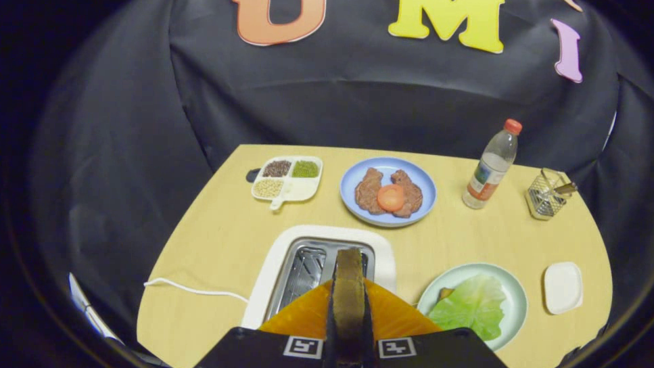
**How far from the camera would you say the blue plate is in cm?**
48.4

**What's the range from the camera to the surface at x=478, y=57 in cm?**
40.7

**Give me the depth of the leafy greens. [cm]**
20.9

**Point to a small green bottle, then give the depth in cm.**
not in this picture

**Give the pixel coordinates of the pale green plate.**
x=517, y=297

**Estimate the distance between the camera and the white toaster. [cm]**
17.5

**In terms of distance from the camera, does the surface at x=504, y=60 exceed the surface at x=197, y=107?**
nope

